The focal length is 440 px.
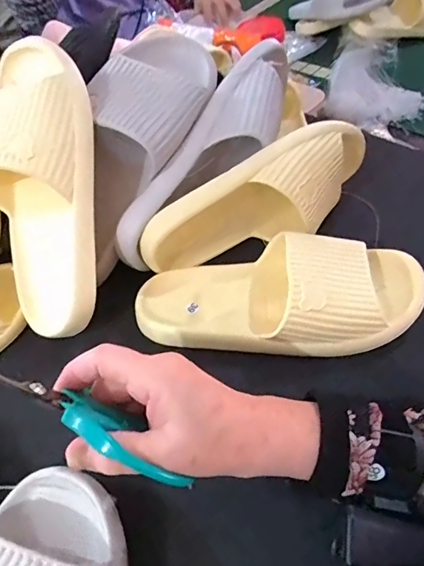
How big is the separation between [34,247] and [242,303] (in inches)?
7.73

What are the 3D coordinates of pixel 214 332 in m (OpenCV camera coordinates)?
(0.002, 0.043, 0.385)

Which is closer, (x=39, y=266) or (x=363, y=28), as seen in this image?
(x=39, y=266)

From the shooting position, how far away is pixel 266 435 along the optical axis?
0.255 metres

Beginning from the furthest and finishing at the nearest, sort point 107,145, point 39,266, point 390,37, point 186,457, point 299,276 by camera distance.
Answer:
point 390,37 → point 107,145 → point 39,266 → point 299,276 → point 186,457

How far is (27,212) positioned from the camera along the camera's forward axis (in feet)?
1.309

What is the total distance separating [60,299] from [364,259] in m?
0.269

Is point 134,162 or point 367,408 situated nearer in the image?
point 367,408

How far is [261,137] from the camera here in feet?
1.339

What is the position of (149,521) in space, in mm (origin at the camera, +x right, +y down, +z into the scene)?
(-42, 161, 299)

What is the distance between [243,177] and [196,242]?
88mm

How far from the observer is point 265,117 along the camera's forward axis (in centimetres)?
41.7

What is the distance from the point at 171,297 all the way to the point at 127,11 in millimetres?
1147

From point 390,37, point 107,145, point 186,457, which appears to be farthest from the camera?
point 390,37

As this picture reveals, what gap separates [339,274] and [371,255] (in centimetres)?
6.0

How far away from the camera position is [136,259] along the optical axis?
418 mm

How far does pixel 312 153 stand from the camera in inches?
16.21

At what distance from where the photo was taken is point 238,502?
0.971 feet

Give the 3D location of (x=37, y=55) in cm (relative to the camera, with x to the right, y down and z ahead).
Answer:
(-14.7, -19.1, 37.0)

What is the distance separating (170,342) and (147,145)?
0.563 ft

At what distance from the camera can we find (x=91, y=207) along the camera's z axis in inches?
14.94

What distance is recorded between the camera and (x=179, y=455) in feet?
0.797

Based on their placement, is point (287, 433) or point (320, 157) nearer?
point (287, 433)
